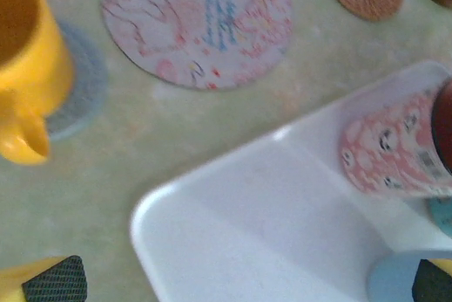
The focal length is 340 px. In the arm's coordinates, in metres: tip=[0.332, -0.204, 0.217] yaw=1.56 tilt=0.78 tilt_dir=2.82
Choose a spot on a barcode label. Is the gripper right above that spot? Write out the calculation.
Barcode label: at (432, 168)
Spot straight below the gripper: (178, 233)
Gap right in the image ≈ 0.162 m
Gap up in the image ≈ 0.049 m
Image right, in the arm's axes = (cos(yaw), sin(yaw)) = (cos(1.56), sin(1.56)) = (0.011, 1.000)
Image up, in the arm's axes = (-sin(yaw), cos(yaw)) = (-1.000, 0.011)
Move = gap right × image right + gap up × image up = 0.162 × (0.011, 1.000) + 0.049 × (-1.000, 0.011) = (-0.047, 0.163) m
New position = tip + move = (0.332, -0.204) + (-0.047, 0.163) = (0.285, -0.041) m
Length of the move = √((-0.047)² + 0.163²) = 0.170 m
Lined up (within 0.02 m)? 0.170 ≥ 0.02, so no
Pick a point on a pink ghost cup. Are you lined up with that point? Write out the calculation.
Pink ghost cup: at (449, 141)
Spot straight below the gripper: (178, 233)
Gap right in the image ≈ 0.221 m
Gap up in the image ≈ 0.081 m
Image right, in the arm's axes = (cos(yaw), sin(yaw)) = (cos(1.56), sin(1.56)) = (0.011, 1.000)
Image up, in the arm's axes = (-sin(yaw), cos(yaw)) = (-1.000, 0.011)
Move = gap right × image right + gap up × image up = 0.221 × (0.011, 1.000) + 0.081 × (-1.000, 0.011) = (-0.079, 0.222) m
New position = tip + move = (0.332, -0.204) + (-0.079, 0.222) = (0.253, 0.018) m
Length of the move = √((-0.079)² + 0.222²) = 0.236 m
Lined up (within 0.02 m)? 0.236 ≥ 0.02, so no
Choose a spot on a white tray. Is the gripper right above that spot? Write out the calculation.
White tray: at (258, 246)
Spot straight below the gripper: (178, 233)
Gap right in the image ≈ 0.070 m
Gap up in the image ≈ -0.009 m
Image right, in the arm's axes = (cos(yaw), sin(yaw)) = (cos(1.56), sin(1.56)) = (0.011, 1.000)
Image up, in the arm's axes = (-sin(yaw), cos(yaw)) = (-1.000, 0.011)
Move = gap right × image right + gap up × image up = 0.070 × (0.011, 1.000) + (-0.009) × (-1.000, 0.011) = (0.010, 0.070) m
New position = tip + move = (0.332, -0.204) + (0.010, 0.070) = (0.342, -0.134) m
Length of the move = √(0.010² + 0.070²) = 0.071 m
Lined up (within 0.02 m)? 0.071 ≥ 0.02, so no
